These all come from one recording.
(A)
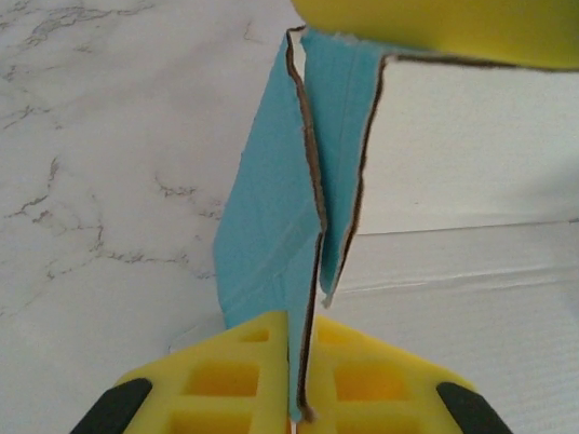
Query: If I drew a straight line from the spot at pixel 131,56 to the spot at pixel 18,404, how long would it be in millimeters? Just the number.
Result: 156
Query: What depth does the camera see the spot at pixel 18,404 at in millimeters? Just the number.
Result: 144
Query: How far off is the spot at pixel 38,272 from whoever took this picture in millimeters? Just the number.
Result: 160
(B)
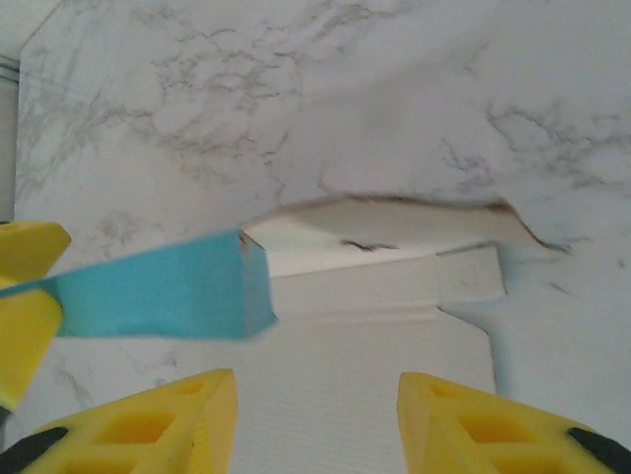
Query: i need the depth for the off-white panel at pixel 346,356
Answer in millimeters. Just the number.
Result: 223
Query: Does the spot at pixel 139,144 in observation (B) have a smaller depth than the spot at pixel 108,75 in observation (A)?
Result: no
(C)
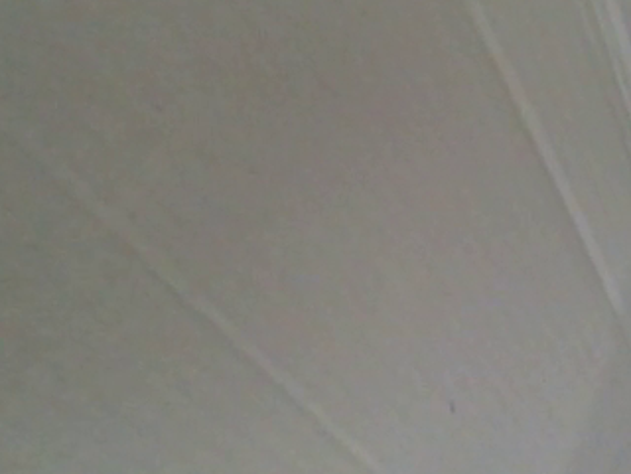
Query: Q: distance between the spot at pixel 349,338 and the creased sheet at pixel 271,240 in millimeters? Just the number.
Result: 25
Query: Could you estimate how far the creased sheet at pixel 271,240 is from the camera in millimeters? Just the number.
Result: 117
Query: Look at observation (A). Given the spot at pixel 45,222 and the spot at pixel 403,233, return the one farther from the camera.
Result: spot at pixel 403,233
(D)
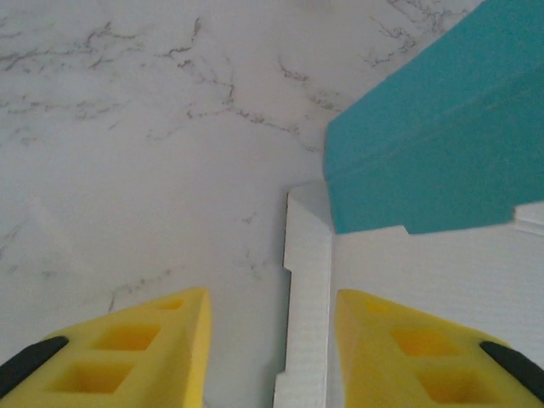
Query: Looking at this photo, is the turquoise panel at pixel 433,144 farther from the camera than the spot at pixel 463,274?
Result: no
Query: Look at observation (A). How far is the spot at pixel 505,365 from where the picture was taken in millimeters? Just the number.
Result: 197
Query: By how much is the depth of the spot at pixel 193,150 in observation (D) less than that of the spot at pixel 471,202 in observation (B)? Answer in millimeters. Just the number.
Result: 47
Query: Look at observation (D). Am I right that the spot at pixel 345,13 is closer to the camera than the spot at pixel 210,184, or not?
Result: no
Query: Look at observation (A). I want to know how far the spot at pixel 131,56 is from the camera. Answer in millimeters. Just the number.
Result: 205
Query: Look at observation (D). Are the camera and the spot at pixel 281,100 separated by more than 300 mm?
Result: no
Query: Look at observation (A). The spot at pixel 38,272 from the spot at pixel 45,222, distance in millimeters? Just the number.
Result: 20
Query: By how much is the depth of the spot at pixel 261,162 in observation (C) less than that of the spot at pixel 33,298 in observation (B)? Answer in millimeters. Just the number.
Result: 35
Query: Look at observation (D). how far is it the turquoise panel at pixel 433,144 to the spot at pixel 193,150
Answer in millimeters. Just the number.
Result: 91
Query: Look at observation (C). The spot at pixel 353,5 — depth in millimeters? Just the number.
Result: 115
